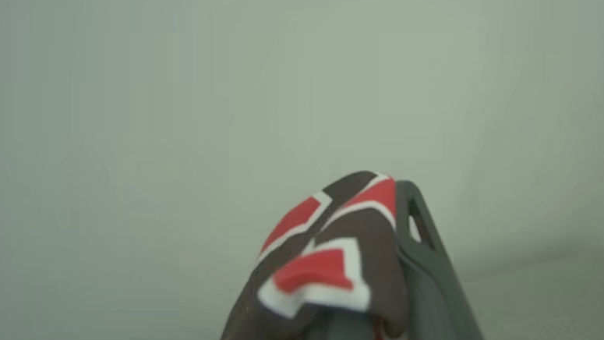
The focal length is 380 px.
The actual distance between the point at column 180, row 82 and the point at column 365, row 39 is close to 7.6 inches.
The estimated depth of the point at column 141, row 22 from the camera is 14.4 inches.
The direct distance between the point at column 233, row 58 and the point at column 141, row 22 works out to 3.3 inches.
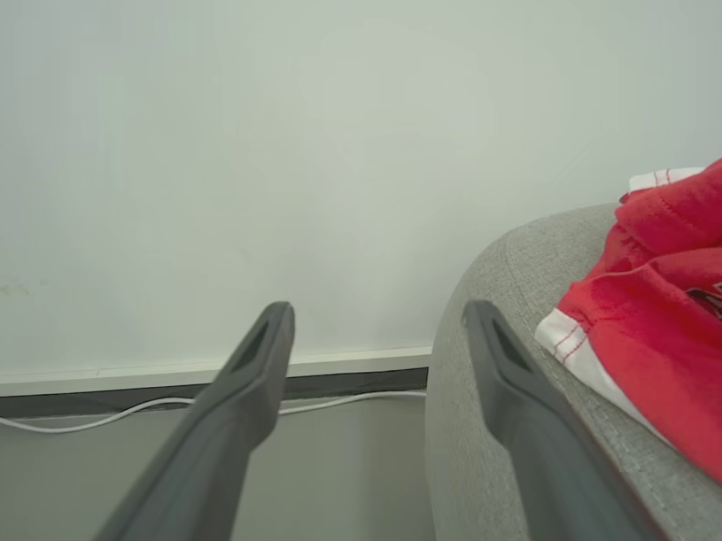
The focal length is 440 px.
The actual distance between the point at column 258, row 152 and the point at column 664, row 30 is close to 13.6 inches.
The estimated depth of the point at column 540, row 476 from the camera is 2.7 inches.
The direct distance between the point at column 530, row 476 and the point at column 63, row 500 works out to 21.2 inches.
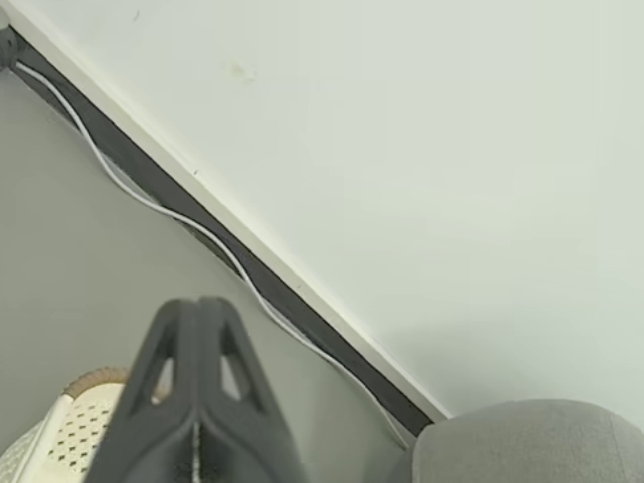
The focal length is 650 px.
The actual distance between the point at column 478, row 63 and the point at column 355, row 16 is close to 4.8 inches.
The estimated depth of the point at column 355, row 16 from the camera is 24.4 inches.
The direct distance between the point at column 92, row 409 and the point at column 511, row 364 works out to 23.9 inches.
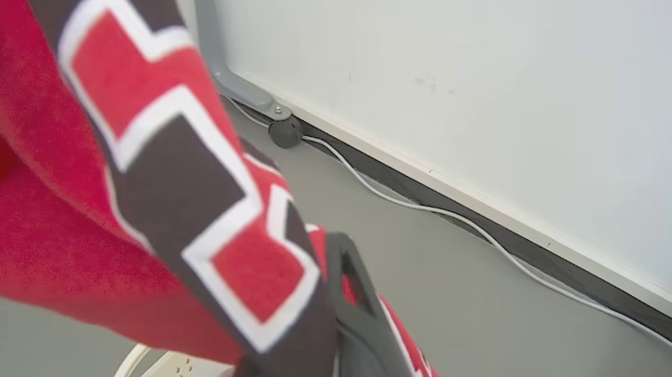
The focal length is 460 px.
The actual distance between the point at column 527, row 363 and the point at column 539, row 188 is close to 8.5 inches.
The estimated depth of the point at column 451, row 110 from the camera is 24.2 inches.
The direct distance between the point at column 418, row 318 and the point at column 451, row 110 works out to 10.7 inches.
